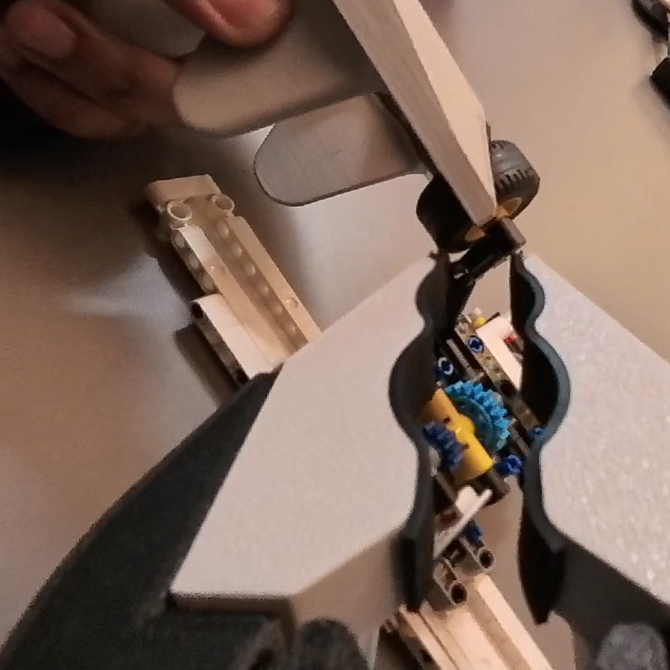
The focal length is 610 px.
Looking at this photo, what's the depth of the spot at pixel 432,328 (centimeters)? Tell me briefly. -> Around 13 centimetres.
Checking: how far is the spot at pixel 33,121 from my camera right now (centimeters)? Tell me briefly. -> 21 centimetres, roughly.
In this picture, how far from the camera is the spot at pixel 607,555 (centimeters)? Answer in a sentence. -> The camera is 6 centimetres from the spot at pixel 607,555.
Along the viewing direction, how far away is the spot at pixel 129,11 (centimeters)? Tell me briefly. -> Somewhere near 17 centimetres.
Hey, which is nearer the camera, the spot at pixel 304,396 or the spot at pixel 272,20? Answer in a sentence. -> It's the spot at pixel 304,396.
Please report the distance between the lens and the spot at pixel 252,238. [centimeters] Answer in a sentence. -> Its depth is about 21 centimetres.
How far apart, point to point, are the spot at pixel 252,238 and the spot at pixel 304,396 (centimeters)? Answer in a sentence. -> It comes to 13 centimetres.
Please determine how far apart the spot at pixel 33,121 and the spot at pixel 129,11 are. [centimeters] Tell me briefly. -> Around 6 centimetres.
